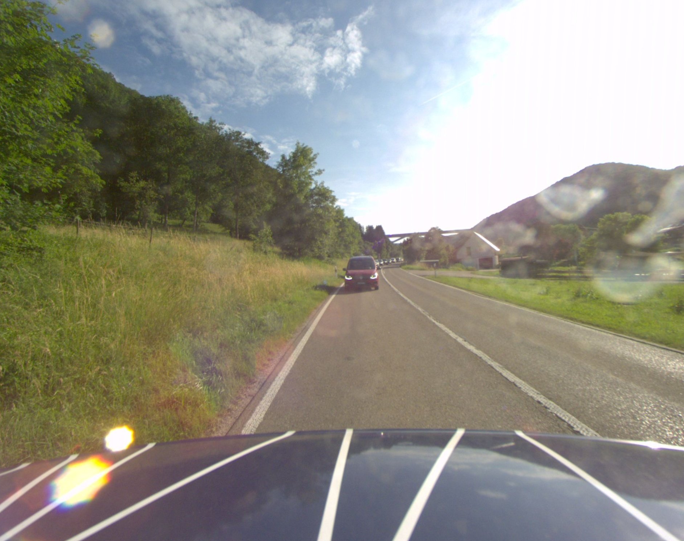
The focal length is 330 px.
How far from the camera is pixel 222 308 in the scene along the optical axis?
863cm

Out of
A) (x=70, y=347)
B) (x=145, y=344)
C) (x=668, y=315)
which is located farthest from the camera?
(x=668, y=315)

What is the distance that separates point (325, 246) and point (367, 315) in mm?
33068

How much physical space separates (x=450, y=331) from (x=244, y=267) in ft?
38.3

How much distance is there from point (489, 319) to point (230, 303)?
7.45 meters

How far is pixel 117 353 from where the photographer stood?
15.5ft

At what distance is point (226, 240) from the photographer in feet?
149

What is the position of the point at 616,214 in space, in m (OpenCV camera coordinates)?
(41.46, -8.45, 48.38)

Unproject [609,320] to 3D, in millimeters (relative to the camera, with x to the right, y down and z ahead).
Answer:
(6707, 1233, 8082)

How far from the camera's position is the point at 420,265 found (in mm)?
53314

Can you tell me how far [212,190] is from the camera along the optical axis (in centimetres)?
6043

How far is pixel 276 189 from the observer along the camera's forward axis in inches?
1404

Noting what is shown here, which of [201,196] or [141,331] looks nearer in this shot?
[141,331]

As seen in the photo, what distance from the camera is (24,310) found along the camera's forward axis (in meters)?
5.72

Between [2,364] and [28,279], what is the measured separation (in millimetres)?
3858

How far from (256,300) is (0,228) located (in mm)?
5984

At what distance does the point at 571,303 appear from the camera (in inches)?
475

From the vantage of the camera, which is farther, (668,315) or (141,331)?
(668,315)

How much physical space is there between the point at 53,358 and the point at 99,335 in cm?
100

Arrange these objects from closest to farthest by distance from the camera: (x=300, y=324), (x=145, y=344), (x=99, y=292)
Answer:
(x=145, y=344), (x=99, y=292), (x=300, y=324)

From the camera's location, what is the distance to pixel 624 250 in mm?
45790

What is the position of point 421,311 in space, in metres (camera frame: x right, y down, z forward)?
(2.50, 1.25, 10.21)
